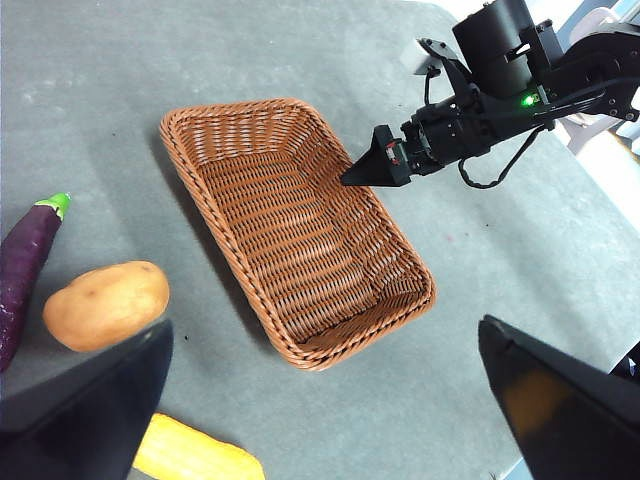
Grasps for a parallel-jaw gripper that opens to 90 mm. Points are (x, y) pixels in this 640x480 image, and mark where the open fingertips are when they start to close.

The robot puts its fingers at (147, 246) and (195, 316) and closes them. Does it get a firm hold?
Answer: No

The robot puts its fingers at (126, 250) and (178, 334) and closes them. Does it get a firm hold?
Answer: Yes

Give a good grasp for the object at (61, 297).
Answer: [[92, 267], [133, 351]]

